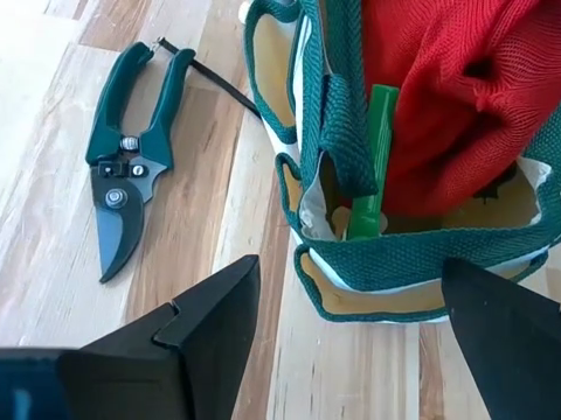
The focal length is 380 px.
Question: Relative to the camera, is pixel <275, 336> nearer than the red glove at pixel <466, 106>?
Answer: no

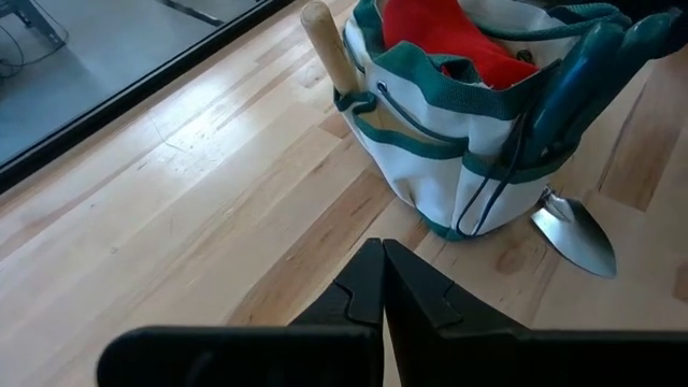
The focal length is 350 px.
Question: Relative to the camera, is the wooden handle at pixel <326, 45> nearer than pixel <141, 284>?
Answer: yes

